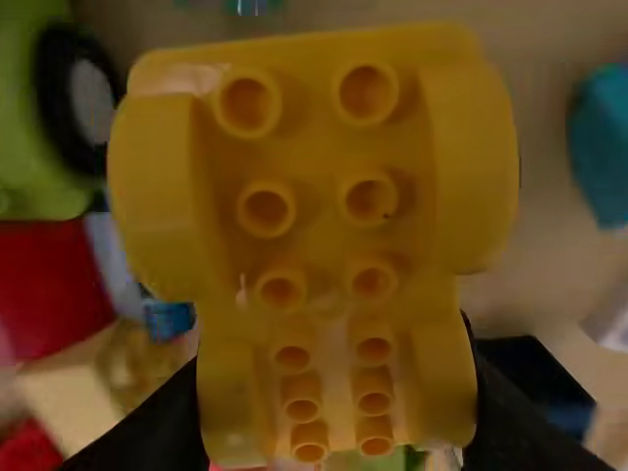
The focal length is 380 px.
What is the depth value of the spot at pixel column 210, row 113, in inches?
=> 2.4
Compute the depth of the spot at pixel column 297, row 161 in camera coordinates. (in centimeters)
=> 6.4
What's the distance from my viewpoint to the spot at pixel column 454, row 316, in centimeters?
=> 7.8
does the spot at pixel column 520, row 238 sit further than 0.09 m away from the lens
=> Yes.
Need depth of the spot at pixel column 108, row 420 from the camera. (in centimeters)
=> 9.8
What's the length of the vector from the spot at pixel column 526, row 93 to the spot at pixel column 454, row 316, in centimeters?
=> 6.2
